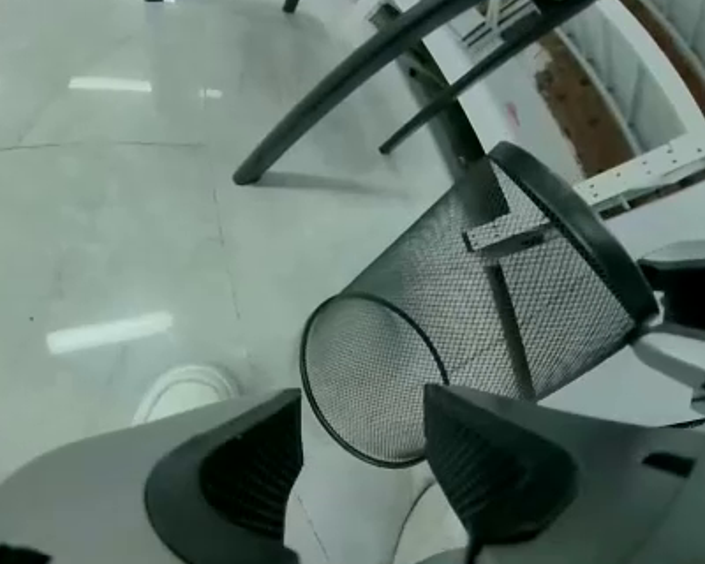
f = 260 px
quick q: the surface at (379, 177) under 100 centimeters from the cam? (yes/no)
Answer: Yes.
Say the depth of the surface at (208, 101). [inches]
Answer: 12.2 inches.
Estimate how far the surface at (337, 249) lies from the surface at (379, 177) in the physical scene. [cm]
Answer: 21.3 centimeters.
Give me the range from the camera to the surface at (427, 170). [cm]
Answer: 64.2 centimeters.
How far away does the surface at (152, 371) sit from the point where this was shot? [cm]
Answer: 21.4 centimeters.
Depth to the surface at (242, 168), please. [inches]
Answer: 11.7 inches.
